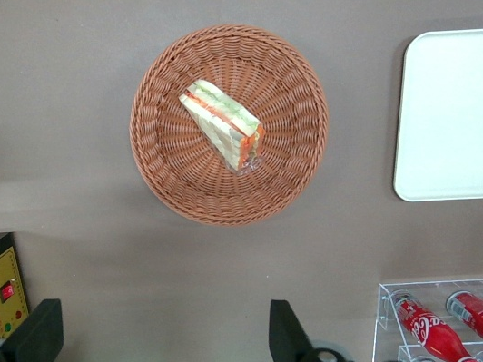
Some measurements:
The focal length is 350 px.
Input: Were the sandwich dragged directly toward the gripper, would it drift left or right in this view?
Output: left
Input: Suppose two grippers wait at opposite side edges of the image. Which one, right or left, has the longer reach to the basket at (165, 179)?
Output: right
